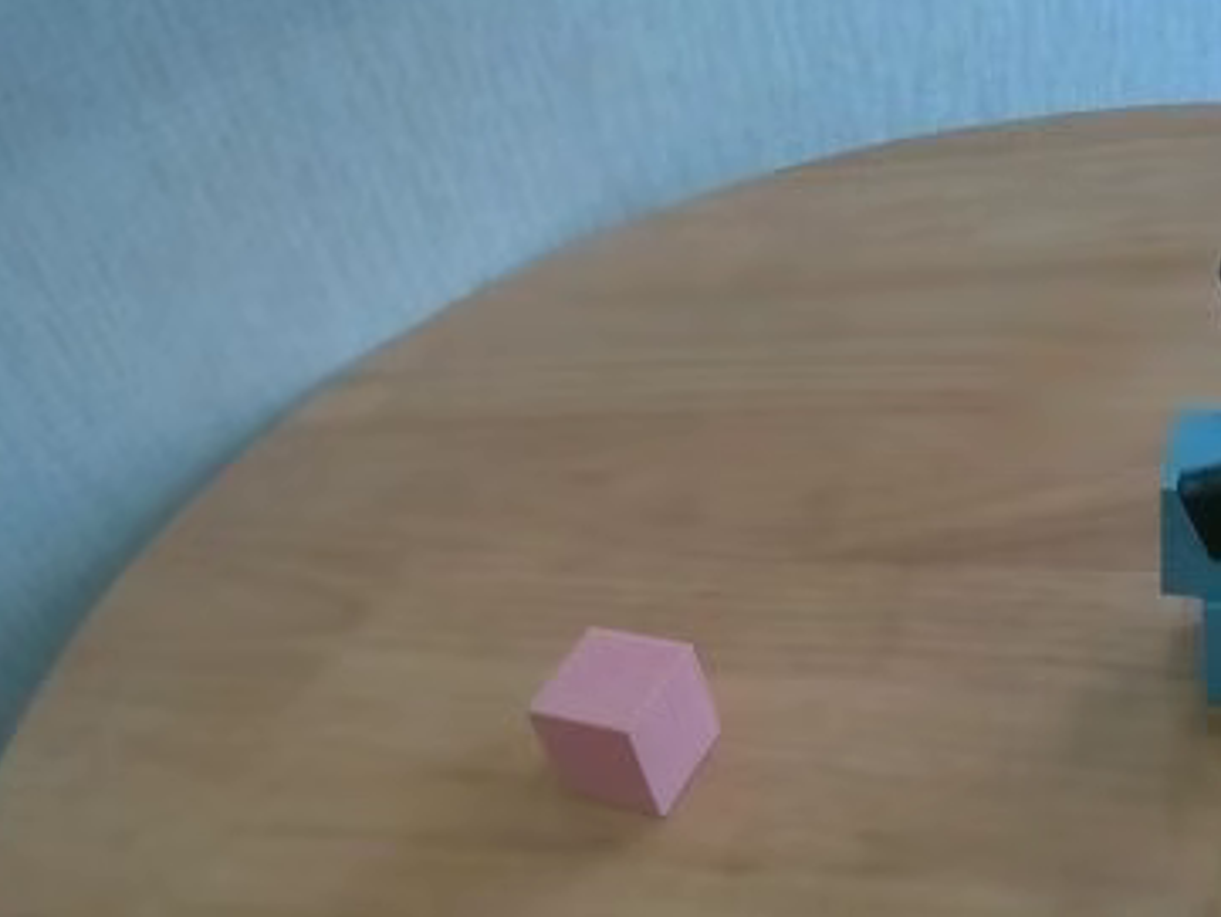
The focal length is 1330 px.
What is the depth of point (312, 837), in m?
0.34
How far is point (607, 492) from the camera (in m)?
0.43
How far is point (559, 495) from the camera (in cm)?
43.6
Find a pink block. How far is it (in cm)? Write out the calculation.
Location: (627, 725)
Endpoints: (580, 789), (675, 641)
Size in the image = √((675 − 580)² + (789 − 641)²) = 176 px
True size ≈ 4.3 cm
Distance from the camera = focal length × true size / size in the image = 1330 × 4.3 / 176 = 32.5 cm
